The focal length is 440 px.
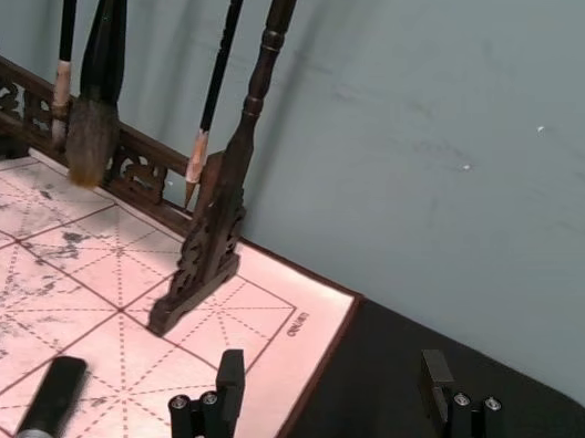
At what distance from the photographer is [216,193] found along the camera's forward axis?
0.29 m

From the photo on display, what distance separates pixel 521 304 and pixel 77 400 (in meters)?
0.35

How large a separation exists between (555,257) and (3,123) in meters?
0.47

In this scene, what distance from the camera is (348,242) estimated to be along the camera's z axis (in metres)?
0.41

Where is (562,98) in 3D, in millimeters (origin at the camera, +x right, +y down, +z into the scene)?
(200, -89, 314)

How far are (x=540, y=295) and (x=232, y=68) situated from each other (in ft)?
1.11

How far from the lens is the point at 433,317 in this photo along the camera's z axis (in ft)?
1.32

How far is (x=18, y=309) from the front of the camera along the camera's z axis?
0.29 metres

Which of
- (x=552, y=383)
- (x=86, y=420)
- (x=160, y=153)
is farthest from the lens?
(x=552, y=383)

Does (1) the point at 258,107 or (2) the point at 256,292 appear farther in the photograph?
(2) the point at 256,292

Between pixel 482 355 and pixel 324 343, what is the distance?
15.3 cm

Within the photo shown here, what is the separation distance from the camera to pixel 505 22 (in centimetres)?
31.2

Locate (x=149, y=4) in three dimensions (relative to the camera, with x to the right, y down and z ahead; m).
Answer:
(-0.130, -0.195, 0.403)

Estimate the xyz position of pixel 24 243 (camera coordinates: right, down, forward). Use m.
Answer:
(-0.202, 0.019, 0.337)

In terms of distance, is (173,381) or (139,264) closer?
(173,381)

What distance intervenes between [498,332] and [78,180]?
0.37 meters

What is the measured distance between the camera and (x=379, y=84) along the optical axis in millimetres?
358

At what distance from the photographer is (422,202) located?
0.38 m

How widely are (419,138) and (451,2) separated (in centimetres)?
10.3

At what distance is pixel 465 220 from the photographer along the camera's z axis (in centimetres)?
36.7

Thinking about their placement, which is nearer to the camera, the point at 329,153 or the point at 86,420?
the point at 86,420

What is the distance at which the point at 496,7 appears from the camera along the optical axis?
1.021ft

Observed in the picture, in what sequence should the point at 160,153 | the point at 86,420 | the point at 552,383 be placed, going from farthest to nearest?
the point at 552,383 > the point at 160,153 > the point at 86,420
